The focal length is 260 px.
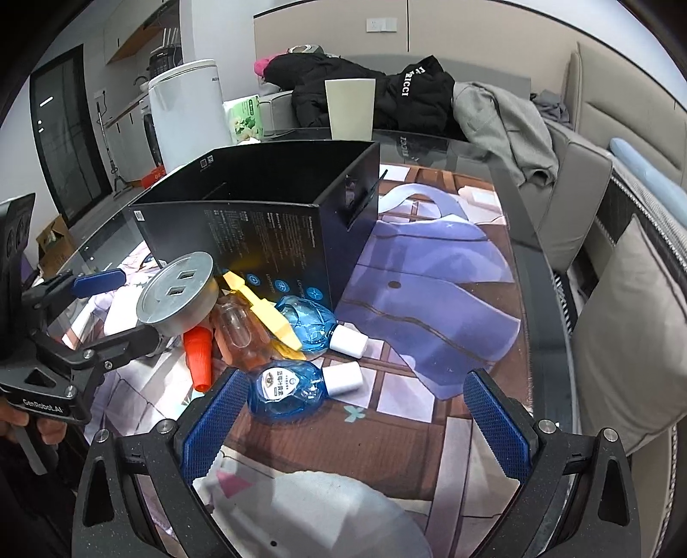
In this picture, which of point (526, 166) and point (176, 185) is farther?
point (526, 166)

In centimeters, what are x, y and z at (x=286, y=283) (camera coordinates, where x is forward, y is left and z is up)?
(15.2, 4.1, 0.8)

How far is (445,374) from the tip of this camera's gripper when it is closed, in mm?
47

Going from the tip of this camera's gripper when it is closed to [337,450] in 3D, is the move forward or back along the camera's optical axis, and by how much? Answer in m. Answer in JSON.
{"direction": "back", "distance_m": 0.023}

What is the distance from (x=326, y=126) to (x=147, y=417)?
93.8cm

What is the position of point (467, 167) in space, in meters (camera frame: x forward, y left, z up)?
(0.349, -0.174, 0.203)

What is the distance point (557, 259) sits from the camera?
0.74 metres

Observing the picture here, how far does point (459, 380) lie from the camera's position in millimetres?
128

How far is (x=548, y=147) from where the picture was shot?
550 millimetres

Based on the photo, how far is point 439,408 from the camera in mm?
118

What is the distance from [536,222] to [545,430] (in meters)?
0.88

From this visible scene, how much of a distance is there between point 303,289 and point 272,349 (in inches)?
1.57

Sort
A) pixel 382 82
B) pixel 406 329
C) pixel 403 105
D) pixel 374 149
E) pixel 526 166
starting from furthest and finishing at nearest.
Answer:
pixel 382 82 → pixel 403 105 → pixel 526 166 → pixel 374 149 → pixel 406 329

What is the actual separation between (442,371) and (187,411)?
121 mm

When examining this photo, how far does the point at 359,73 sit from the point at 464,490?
1348 millimetres

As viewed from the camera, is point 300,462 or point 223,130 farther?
point 223,130

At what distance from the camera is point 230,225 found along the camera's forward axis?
130 mm

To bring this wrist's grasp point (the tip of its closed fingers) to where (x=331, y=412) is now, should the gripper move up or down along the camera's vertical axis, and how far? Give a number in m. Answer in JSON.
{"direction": "down", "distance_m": 0.019}

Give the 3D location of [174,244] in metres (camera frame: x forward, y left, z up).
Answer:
(0.159, 0.135, 0.039)

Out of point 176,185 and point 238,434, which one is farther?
point 176,185

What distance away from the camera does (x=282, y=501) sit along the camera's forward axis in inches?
3.46

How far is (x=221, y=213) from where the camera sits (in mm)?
125

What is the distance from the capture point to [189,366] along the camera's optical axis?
121 millimetres

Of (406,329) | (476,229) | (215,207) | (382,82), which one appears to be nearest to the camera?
(215,207)

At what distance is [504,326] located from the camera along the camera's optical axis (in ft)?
0.49

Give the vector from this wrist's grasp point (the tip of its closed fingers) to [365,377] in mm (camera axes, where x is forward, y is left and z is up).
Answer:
(2, -4, -5)

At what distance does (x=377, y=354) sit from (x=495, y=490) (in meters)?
0.10
